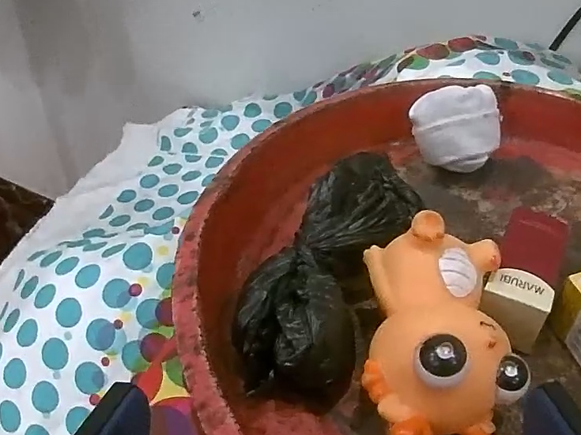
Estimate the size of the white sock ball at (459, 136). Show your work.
Physical span ≈ 5.1 cm
Opposite edges: (447, 86), (468, 172)
Apparent span = √((468 - 447)² + (172 - 86)²) = 89 px
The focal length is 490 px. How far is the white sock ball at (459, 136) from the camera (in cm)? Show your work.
Depth = focal length × physical span / apparent span = 490 × 5.1 / 89 = 28.1 cm
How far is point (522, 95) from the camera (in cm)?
30.7
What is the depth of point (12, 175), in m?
1.14
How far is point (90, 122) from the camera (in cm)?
82.7
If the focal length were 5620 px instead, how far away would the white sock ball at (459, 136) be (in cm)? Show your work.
Depth = focal length × physical span / apparent span = 5620 × 5.1 / 89 = 322.0 cm
